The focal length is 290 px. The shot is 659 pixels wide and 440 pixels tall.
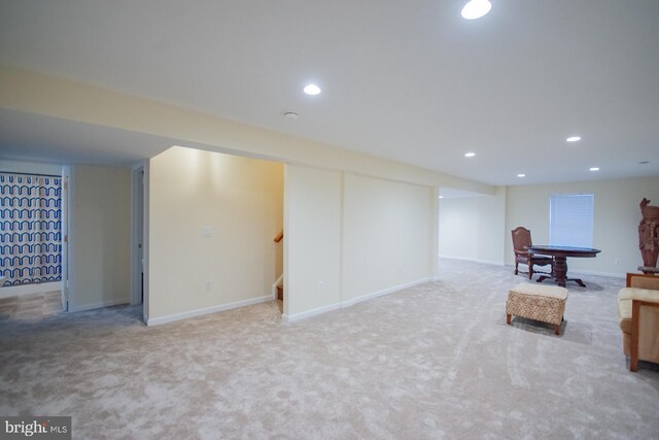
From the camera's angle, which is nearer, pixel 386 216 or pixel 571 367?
pixel 571 367

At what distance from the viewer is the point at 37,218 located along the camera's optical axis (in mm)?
5246

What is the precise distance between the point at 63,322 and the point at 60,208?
2870 mm

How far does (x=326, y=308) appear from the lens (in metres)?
4.18

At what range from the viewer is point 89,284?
13.9 feet

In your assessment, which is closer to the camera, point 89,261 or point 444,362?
point 444,362

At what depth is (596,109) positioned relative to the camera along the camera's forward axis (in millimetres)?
2521

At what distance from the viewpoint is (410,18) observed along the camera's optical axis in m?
1.39

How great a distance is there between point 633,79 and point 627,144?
2.36 meters

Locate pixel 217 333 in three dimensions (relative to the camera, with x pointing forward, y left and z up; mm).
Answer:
(3314, 1266, -1284)

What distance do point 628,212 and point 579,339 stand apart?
5577 millimetres

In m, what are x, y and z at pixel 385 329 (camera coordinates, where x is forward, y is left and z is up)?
(3.50, -0.67, -1.31)

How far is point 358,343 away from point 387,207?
274cm

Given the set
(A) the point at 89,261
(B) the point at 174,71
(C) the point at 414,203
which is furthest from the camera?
(C) the point at 414,203

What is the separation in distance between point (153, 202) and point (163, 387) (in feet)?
7.28

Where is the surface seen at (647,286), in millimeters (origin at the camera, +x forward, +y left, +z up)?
(3541, -3847, -811)

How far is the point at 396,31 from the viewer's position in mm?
1496

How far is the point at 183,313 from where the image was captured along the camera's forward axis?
379 centimetres

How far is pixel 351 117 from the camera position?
2.81 m

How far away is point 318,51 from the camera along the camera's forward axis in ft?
5.54

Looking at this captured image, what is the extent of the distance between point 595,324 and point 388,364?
9.98ft

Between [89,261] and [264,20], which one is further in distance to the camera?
[89,261]

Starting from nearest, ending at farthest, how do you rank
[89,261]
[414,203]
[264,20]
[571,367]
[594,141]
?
[264,20] < [571,367] < [594,141] < [89,261] < [414,203]
